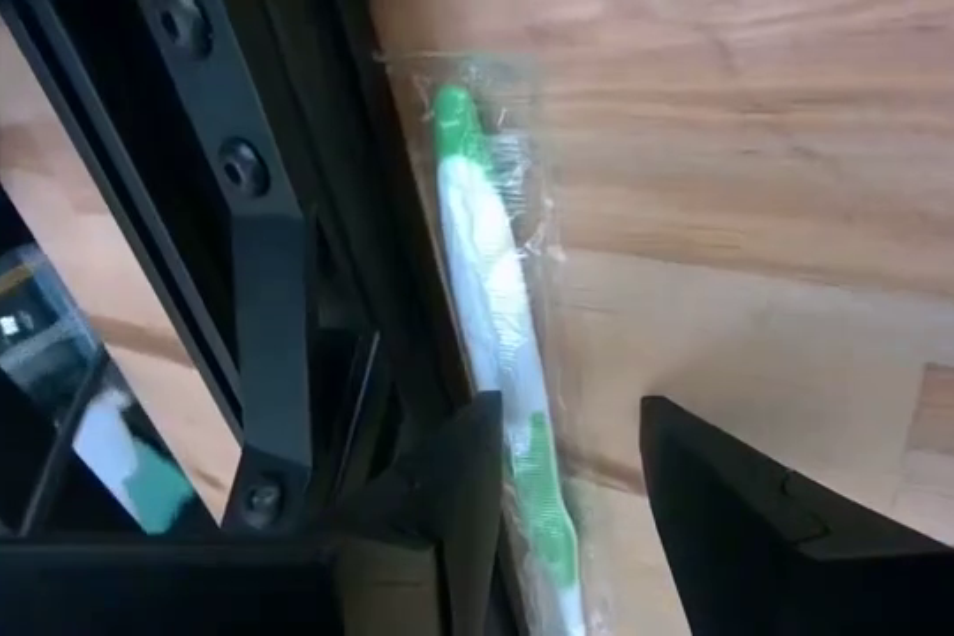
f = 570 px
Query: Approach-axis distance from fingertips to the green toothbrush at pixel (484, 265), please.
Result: 0.9cm.
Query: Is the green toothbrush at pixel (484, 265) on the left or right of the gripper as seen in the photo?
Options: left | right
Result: left
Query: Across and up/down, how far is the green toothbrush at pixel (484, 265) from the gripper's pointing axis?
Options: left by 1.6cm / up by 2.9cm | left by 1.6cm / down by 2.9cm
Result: left by 1.6cm / up by 2.9cm
